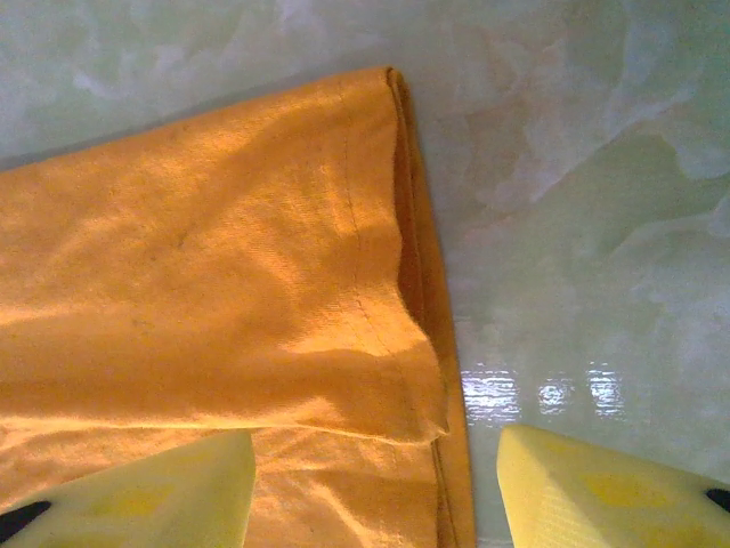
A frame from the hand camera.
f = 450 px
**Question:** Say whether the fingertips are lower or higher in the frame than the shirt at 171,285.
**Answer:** lower

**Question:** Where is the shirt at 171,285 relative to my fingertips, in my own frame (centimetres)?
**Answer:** 7.3 cm to the left; 0.1 cm up; 7.4 cm forward

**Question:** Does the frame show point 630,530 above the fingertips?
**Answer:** no

